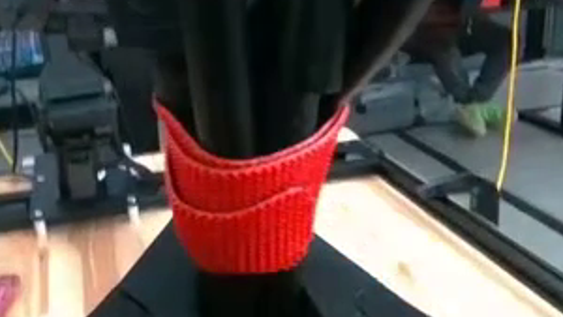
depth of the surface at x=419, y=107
The camera is 3500 millimeters from the surface at x=419, y=107.
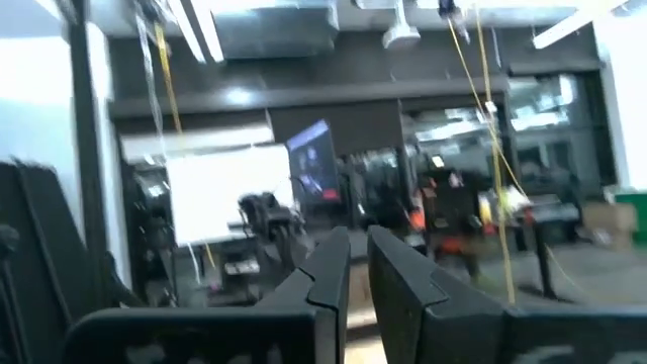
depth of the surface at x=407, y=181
The camera is 3733 millimeters from the surface at x=407, y=181.
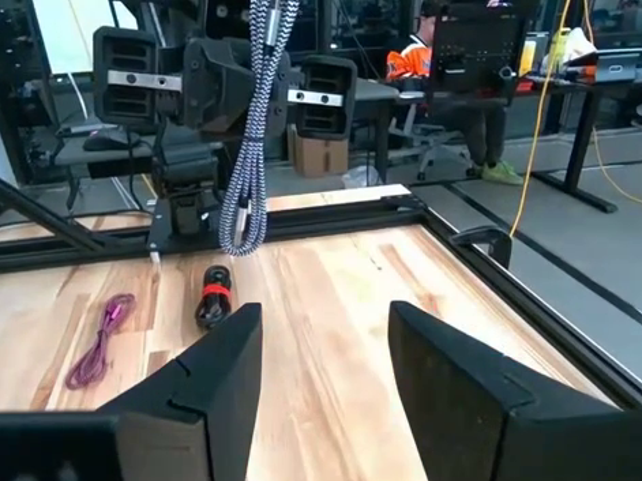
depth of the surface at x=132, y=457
The camera is 36 millimeters from the surface at x=132, y=457.
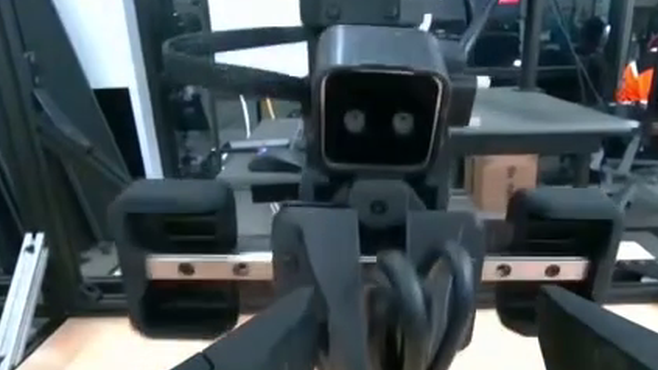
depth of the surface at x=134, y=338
The camera is 556 millimeters from the surface at x=134, y=338.
